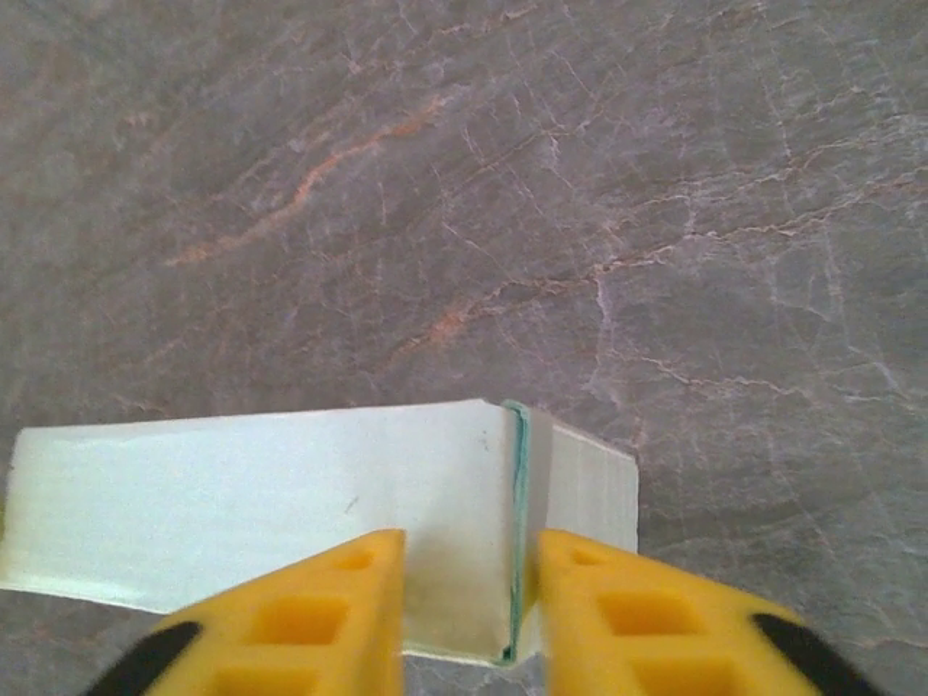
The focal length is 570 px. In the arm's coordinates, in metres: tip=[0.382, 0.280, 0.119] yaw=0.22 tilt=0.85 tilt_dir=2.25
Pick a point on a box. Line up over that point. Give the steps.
Box: at (263, 500)
Spot straight below the gripper: (472, 556)
Gap right in the image ≈ -0.043 m
Gap up in the image ≈ 0.010 m
Image right, in the arm's axes = (cos(yaw), sin(yaw)) = (cos(0.22), sin(0.22)) = (0.976, 0.218)
Image up, in the arm's axes = (-sin(yaw), cos(yaw)) = (-0.218, 0.976)
Move = gap right × image right + gap up × image up = -0.043 × (0.976, 0.218) + 0.010 × (-0.218, 0.976) = (-0.044, 0.000) m
Target = tip + move = (0.382, 0.280) + (-0.044, 0.000) = (0.338, 0.280) m
Length of the move = √((-0.044)² + 0.000²) = 0.044 m
Lined up before the move (within 0.02 m)? 0.044 ≥ 0.02, so no
